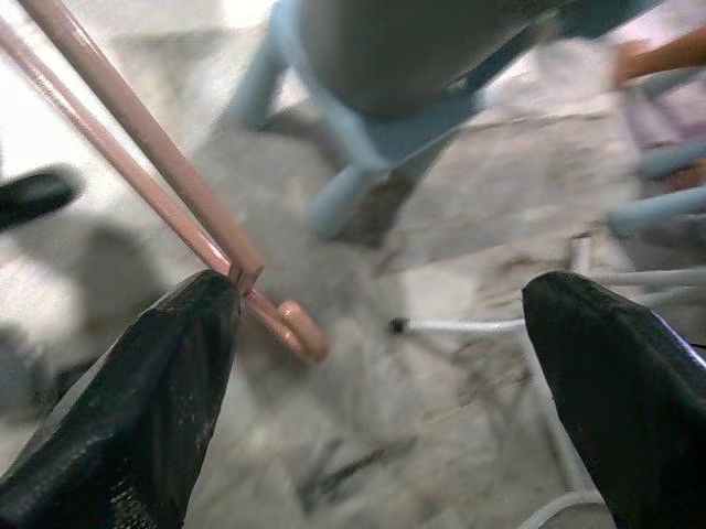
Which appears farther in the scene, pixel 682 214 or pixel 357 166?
pixel 682 214

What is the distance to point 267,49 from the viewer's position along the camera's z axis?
0.653m

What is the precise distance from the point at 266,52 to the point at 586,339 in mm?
690

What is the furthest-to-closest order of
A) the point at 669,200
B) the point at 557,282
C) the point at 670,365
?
1. the point at 669,200
2. the point at 557,282
3. the point at 670,365

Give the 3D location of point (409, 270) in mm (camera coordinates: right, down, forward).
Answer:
(117, 25, 931)

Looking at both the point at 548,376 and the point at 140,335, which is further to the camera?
the point at 548,376

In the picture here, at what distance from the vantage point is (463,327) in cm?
84.9

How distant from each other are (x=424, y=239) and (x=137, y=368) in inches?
36.02

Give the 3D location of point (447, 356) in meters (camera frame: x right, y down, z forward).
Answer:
(0.194, 0.202, 0.923)

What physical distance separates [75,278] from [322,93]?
475mm

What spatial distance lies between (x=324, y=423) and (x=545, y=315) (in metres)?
0.782

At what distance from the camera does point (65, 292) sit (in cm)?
68.6

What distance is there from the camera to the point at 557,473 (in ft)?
3.141

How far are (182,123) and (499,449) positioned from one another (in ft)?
2.930

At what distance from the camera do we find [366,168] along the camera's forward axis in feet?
2.063

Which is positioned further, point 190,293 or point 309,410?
point 309,410

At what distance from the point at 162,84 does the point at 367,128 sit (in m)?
0.435

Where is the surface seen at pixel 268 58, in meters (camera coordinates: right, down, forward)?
(-0.127, -0.300, 0.673)

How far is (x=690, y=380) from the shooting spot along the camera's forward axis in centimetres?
6.0

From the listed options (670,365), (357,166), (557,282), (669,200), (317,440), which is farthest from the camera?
(669,200)

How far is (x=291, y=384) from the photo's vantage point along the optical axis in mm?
807

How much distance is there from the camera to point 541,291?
0.308 feet

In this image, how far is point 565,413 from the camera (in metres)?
0.086
